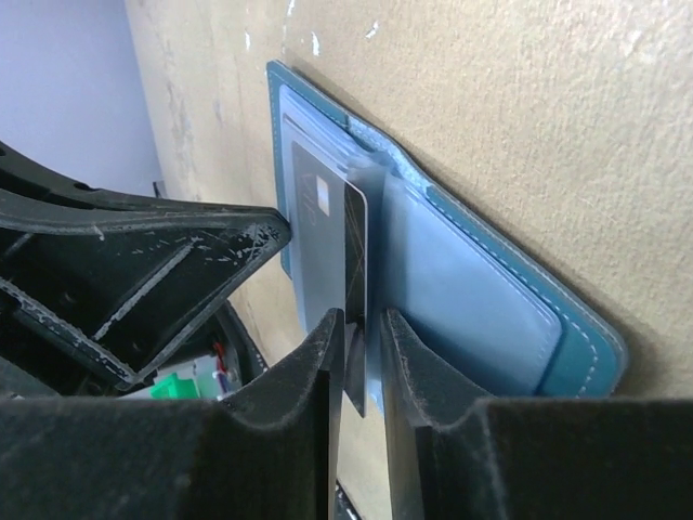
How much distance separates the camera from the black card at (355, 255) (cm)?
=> Approximately 13.8 centimetres.
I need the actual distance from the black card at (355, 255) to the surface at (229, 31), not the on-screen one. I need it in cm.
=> ~16.0 centimetres
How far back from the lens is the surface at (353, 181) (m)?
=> Maybe 0.127 metres.
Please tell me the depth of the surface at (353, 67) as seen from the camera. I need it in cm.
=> 14.2 centimetres from the camera.
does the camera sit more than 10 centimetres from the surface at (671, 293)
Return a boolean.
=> false
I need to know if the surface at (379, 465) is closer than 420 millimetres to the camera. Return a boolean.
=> true
